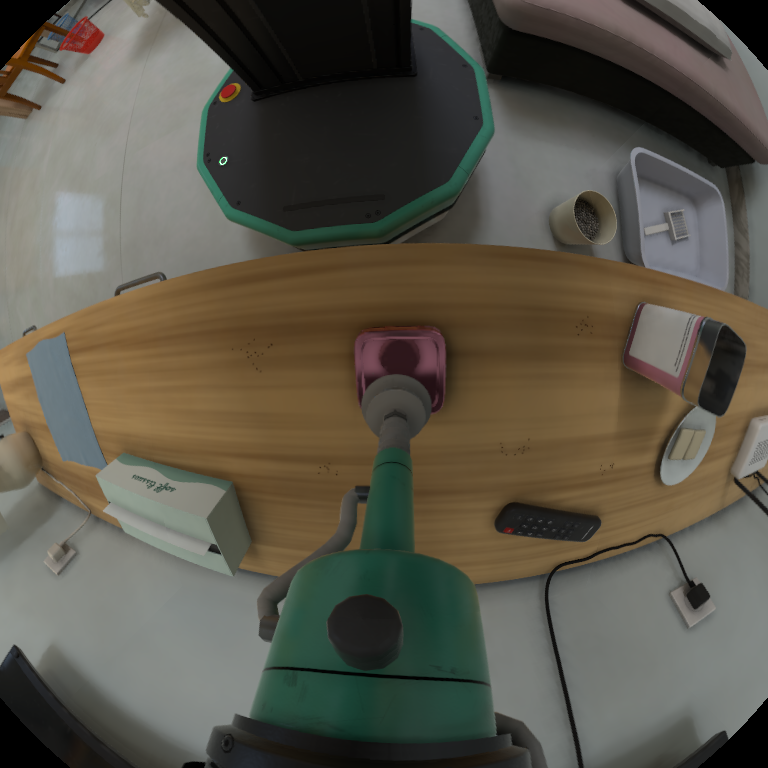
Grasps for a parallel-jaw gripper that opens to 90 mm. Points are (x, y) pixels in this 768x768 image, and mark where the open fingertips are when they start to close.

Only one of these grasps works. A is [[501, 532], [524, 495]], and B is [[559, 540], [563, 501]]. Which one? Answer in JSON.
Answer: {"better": "B", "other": "off_balance"}

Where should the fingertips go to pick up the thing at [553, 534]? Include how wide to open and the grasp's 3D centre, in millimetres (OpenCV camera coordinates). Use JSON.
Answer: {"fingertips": [[524, 541], [568, 496]], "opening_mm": 87, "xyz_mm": [209, 176, 318]}

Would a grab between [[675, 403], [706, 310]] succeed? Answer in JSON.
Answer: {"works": true}

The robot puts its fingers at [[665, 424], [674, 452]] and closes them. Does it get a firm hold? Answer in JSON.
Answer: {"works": false, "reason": "misses"}

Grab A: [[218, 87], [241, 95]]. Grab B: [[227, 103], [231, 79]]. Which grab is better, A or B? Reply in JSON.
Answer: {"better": "B", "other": "slips"}

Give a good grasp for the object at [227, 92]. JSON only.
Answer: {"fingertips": [[215, 100], [244, 85]]}

